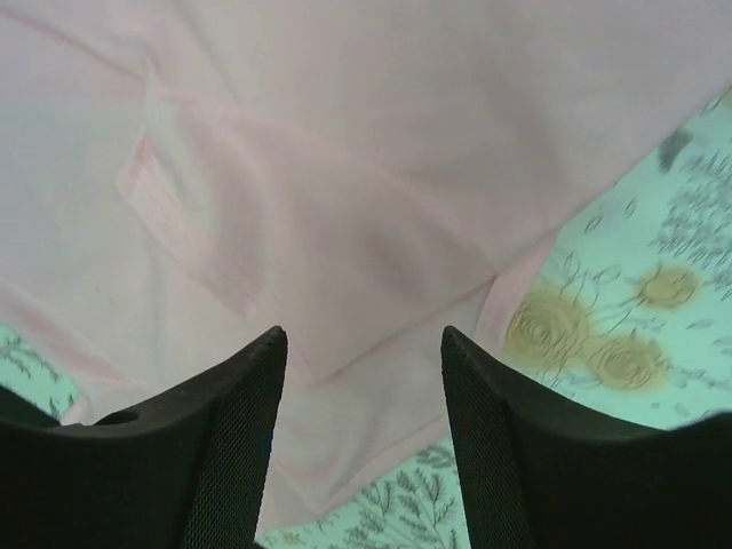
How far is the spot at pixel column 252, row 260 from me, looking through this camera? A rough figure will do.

Roughly 24 centimetres from the viewpoint.

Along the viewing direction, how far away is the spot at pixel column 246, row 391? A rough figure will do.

Depth: 10 centimetres.

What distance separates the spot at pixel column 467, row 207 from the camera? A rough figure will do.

Around 20 centimetres.

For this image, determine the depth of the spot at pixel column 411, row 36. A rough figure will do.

Roughly 18 centimetres.

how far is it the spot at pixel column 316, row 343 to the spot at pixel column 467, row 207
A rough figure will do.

I'd say 11 centimetres.

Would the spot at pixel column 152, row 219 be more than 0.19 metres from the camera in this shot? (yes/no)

yes

